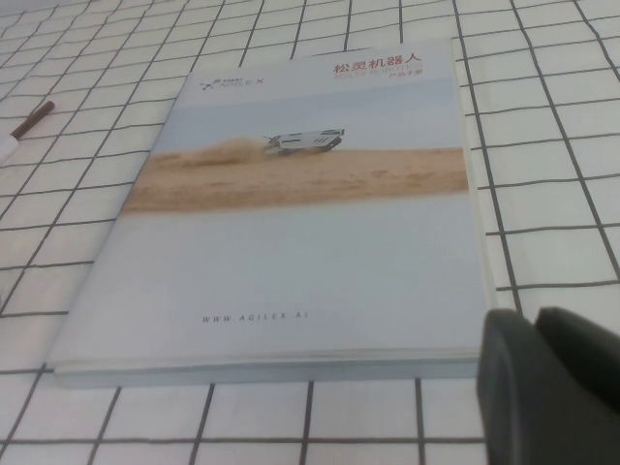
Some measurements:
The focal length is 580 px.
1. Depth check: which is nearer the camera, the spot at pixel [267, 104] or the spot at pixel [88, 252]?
The spot at pixel [88, 252]
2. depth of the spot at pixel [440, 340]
Around 26 cm
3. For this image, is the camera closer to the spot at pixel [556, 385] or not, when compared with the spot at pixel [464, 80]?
Yes
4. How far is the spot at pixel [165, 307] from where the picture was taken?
Around 32 cm
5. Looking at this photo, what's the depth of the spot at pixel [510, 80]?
Around 43 cm
